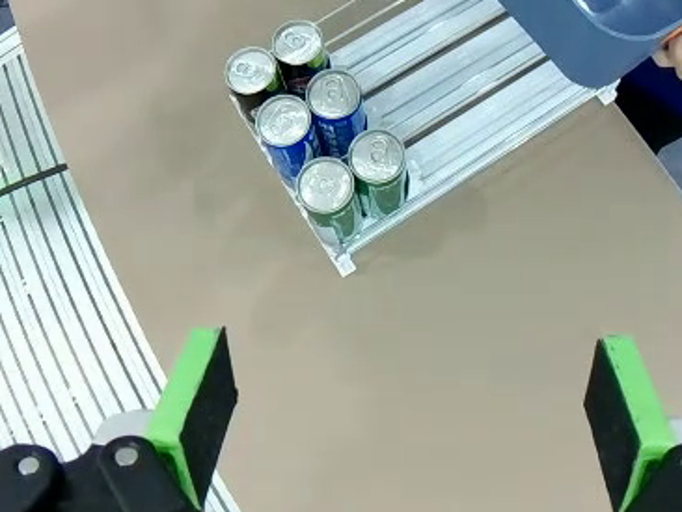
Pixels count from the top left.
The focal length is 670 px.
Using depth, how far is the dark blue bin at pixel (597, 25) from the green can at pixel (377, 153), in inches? 9.5 inches
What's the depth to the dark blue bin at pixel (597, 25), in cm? 42.7 centimeters
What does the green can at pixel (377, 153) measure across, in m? 0.044 meters
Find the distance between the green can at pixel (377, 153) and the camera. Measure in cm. 59.7 centimeters
